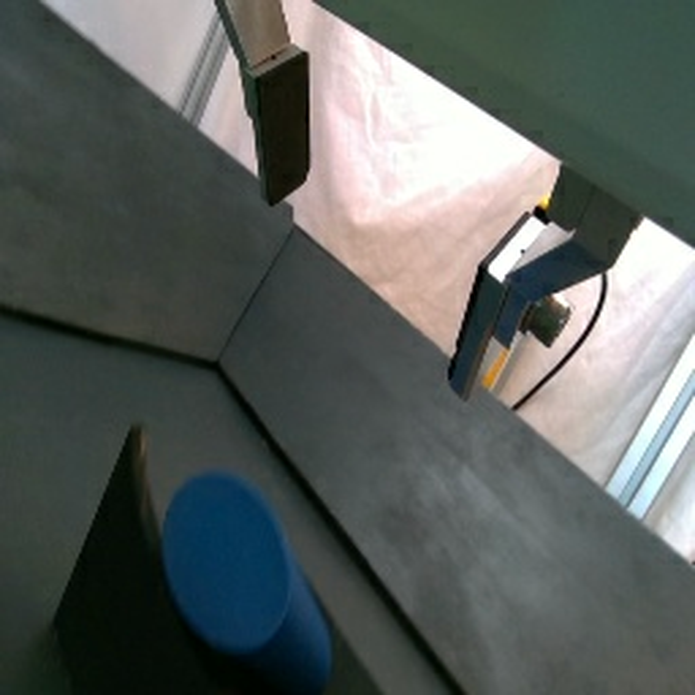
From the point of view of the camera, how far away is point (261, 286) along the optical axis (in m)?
0.544

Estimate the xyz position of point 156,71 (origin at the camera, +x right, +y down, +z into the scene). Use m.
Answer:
(-0.390, -0.446, 0.898)

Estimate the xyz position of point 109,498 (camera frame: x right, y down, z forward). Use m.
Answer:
(-0.091, 0.044, 0.167)

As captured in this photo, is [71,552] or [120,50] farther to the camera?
[120,50]

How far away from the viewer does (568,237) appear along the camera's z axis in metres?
0.092

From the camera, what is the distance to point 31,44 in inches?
13.48

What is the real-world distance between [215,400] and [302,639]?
0.961 ft

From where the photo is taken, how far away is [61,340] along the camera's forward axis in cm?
33.3

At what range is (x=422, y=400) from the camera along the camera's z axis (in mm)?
441

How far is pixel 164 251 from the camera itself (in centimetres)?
42.6

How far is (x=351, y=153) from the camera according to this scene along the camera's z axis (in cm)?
67.5

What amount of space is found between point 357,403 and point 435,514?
116 millimetres

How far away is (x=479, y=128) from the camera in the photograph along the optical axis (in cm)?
58.1

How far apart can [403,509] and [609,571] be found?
0.170m

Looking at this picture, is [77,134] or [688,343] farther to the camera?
[688,343]

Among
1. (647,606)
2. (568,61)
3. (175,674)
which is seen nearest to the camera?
(568,61)

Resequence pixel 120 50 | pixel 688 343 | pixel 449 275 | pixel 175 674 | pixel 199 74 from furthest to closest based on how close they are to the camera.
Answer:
pixel 199 74
pixel 120 50
pixel 449 275
pixel 688 343
pixel 175 674

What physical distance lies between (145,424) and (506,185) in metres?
0.478

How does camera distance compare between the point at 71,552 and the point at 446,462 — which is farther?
the point at 446,462

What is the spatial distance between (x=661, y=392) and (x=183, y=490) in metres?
0.487

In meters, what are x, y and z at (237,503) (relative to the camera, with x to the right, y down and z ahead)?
(-0.035, 0.040, 0.147)

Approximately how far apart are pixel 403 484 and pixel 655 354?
0.306m

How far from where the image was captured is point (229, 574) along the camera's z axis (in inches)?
5.38
